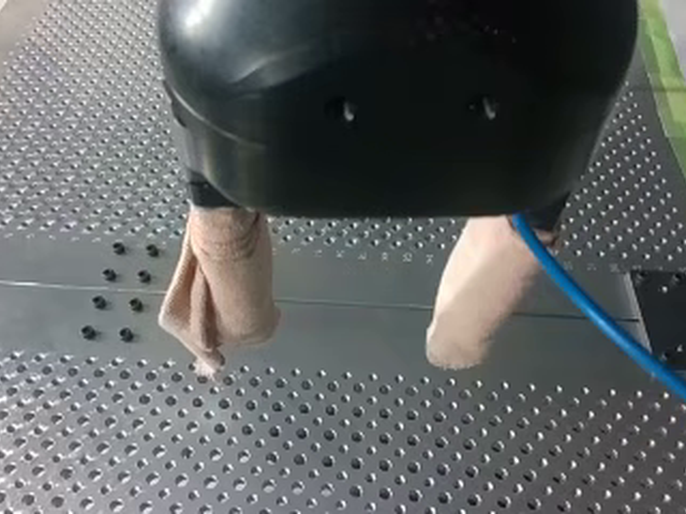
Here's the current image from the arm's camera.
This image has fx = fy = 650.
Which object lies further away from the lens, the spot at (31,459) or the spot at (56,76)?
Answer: spot at (56,76)
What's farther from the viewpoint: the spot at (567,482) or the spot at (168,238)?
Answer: spot at (168,238)
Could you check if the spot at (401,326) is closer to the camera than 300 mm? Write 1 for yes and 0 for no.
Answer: 0
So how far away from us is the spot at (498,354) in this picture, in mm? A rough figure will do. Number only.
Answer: 518
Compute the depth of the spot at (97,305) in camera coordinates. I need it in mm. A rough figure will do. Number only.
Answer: 532
